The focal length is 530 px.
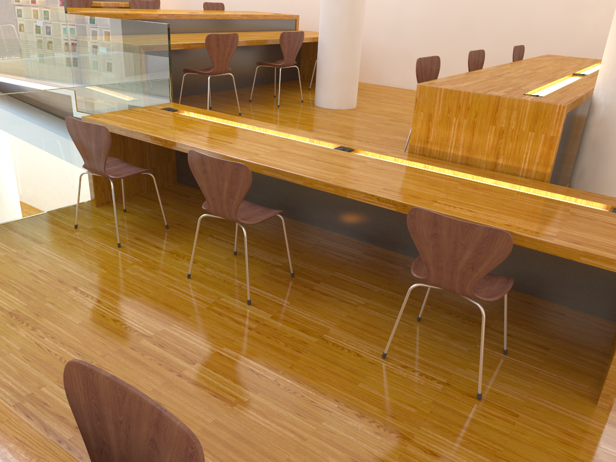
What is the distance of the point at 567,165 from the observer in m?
3.17

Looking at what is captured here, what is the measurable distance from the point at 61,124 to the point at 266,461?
2.59 metres

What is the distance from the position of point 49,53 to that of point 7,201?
1829 mm

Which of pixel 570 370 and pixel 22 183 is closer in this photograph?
pixel 570 370

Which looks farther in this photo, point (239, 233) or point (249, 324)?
point (239, 233)

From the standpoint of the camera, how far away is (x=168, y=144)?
118 inches

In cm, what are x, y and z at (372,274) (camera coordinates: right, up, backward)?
(35, -24, -293)

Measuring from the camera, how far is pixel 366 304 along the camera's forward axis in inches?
104

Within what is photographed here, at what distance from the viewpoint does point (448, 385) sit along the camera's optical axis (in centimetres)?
212

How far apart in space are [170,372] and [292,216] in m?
1.69

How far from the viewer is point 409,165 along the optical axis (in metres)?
2.85

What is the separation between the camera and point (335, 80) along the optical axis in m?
5.16

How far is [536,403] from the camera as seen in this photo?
2048 mm

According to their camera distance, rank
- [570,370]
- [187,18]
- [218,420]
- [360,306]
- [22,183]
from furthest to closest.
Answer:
[187,18]
[22,183]
[360,306]
[570,370]
[218,420]

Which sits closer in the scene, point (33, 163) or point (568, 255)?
point (568, 255)

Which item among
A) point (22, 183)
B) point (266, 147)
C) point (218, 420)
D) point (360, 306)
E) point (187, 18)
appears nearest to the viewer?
point (218, 420)

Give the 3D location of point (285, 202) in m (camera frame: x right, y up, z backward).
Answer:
(-0.15, 0.19, -3.59)

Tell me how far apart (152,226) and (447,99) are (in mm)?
1919

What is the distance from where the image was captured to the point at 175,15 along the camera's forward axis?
202 inches

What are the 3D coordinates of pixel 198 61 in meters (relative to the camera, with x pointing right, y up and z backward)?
(-1.12, 1.74, -5.46)

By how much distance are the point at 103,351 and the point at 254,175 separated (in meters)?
1.79

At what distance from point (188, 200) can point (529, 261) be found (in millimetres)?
2290

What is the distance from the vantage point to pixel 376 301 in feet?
8.79
